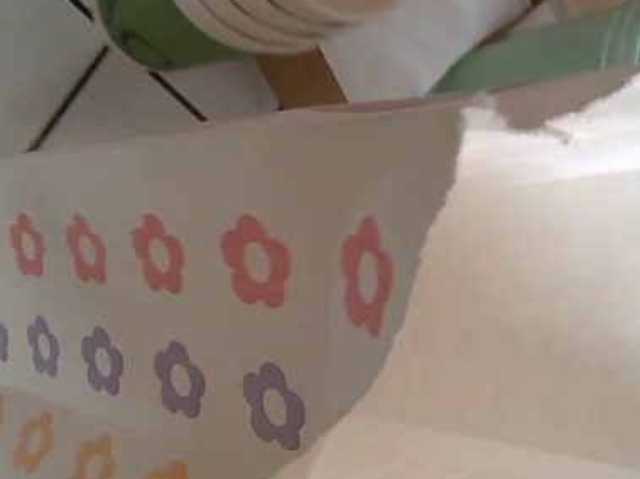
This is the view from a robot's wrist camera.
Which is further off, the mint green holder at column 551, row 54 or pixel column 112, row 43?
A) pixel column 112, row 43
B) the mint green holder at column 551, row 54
B) the mint green holder at column 551, row 54
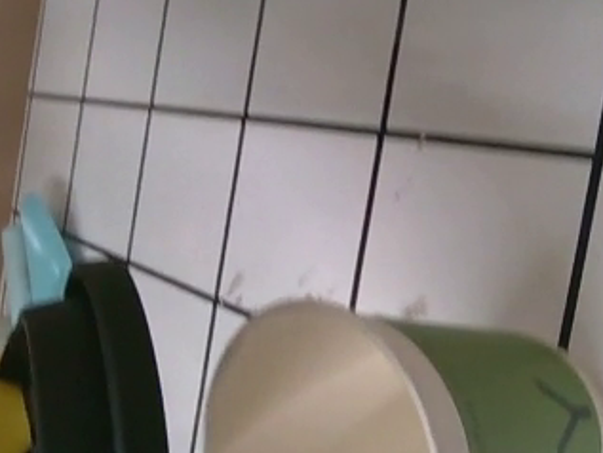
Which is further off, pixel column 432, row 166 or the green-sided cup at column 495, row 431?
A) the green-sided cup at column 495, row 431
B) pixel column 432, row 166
B) pixel column 432, row 166
